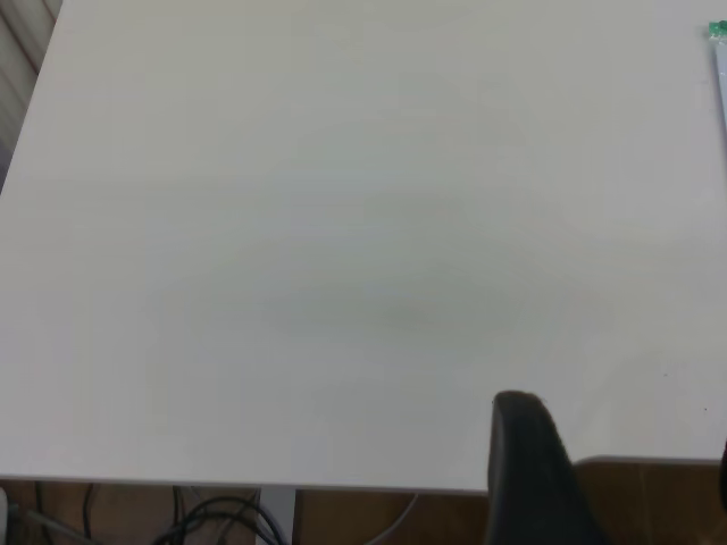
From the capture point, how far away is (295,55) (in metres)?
0.614

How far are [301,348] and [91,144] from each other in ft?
0.843

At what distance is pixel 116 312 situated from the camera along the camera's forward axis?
0.517 m

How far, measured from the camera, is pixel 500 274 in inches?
20.37

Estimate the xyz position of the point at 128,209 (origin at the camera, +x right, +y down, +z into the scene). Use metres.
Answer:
(-0.192, -0.057, 0.554)

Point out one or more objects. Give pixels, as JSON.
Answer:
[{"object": "zipper", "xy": [716, 31]}, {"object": "bag", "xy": [723, 80]}]

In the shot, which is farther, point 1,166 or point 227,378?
point 1,166

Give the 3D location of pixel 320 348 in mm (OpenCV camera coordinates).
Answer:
(-36, 48, 499)

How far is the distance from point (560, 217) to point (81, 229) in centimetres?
37.2

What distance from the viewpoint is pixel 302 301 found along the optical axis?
1.689ft

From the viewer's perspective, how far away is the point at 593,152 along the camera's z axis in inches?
21.97

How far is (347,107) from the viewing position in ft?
1.929

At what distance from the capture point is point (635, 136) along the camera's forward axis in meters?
0.563

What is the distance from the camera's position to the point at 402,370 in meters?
0.489

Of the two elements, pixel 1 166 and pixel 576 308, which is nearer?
pixel 576 308

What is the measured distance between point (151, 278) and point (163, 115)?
0.503ft

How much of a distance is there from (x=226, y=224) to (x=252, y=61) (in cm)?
16.3
